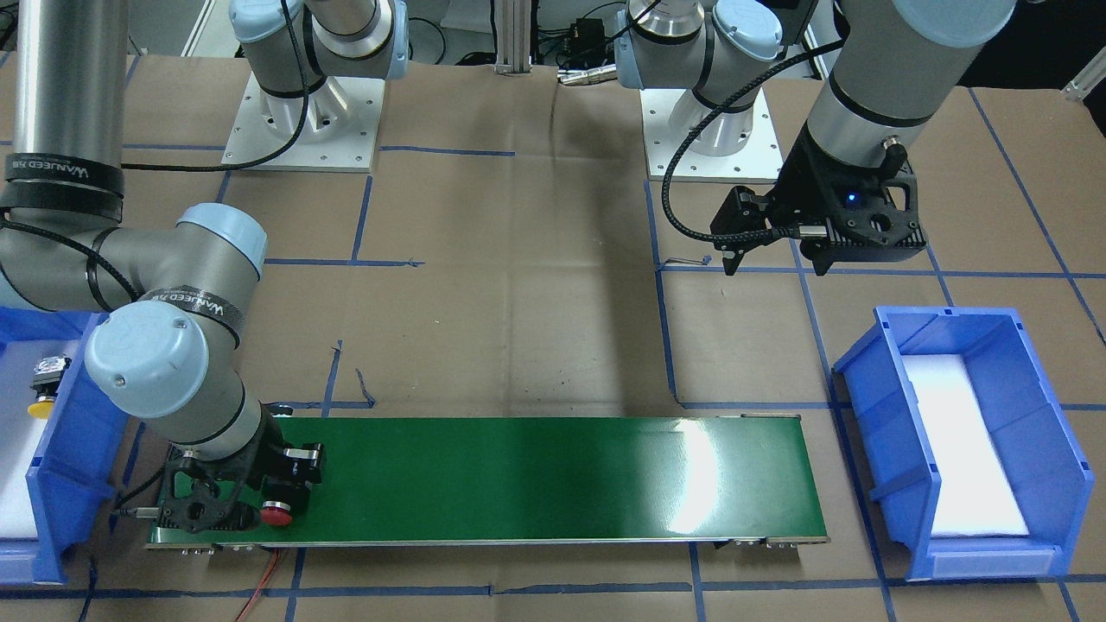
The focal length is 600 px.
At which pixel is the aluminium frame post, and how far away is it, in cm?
(514, 17), 109.0 cm
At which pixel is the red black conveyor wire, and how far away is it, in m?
(275, 554), 0.733 m
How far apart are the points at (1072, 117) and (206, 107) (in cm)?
169.6
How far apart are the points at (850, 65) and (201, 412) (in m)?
0.536
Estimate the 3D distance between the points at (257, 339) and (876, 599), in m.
0.909
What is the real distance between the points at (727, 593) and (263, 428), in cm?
57.4
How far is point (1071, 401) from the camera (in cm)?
89.4
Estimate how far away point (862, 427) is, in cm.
85.3
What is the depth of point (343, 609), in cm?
71.6
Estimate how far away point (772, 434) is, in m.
0.778
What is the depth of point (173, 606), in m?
0.708
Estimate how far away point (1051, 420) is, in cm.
74.9
